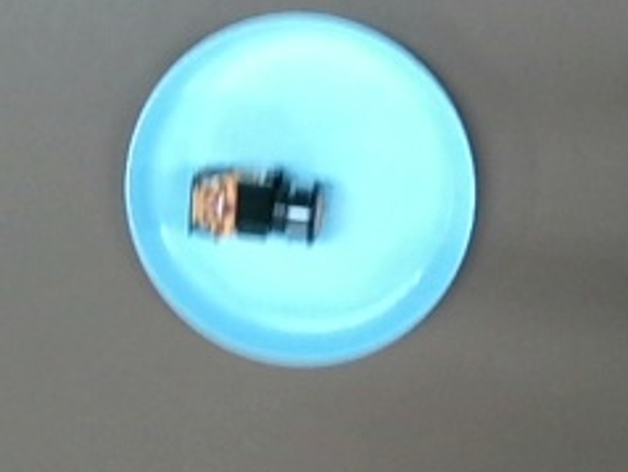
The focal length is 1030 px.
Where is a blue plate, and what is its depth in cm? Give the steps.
Location: (383, 114)
Opposite edges: (125, 189), (476, 189)
Apparent size = 476 - 125 = 351 px
Actual size: about 18.6 cm
Distance from the camera = focal length * actual size / apparent size = 1030 * 18.6 / 351 = 54.6 cm
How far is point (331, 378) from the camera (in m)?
0.576
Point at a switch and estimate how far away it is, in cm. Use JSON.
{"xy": [257, 206], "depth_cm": 53.0}
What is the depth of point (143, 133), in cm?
54.1
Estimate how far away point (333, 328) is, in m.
0.561
